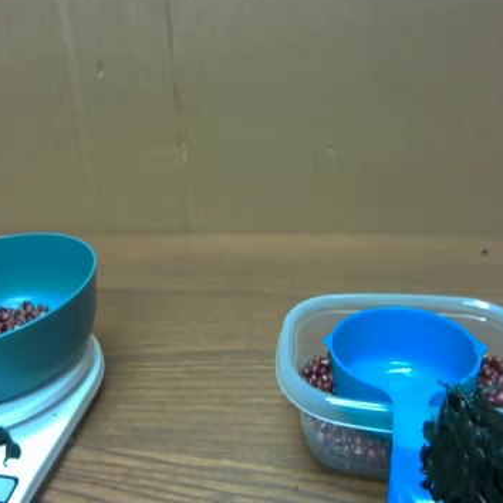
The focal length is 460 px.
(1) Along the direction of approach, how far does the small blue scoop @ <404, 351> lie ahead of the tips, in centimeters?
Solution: Around 19.1 centimeters.
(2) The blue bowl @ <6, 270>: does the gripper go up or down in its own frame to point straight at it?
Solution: Down.
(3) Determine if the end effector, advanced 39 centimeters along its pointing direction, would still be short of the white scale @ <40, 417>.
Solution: No.
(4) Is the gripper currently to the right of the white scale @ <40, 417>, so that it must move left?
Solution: Yes.
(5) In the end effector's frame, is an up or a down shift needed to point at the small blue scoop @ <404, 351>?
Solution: Down.
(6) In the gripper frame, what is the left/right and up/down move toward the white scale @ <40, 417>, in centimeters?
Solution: Left by 12.2 centimeters and down by 17.0 centimeters.
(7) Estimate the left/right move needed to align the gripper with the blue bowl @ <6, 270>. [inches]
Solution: Left by 7.5 inches.
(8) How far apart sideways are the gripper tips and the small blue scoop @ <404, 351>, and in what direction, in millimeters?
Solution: Right by 131 millimeters.
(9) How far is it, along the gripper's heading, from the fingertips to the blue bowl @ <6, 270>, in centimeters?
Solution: Around 29.6 centimeters.
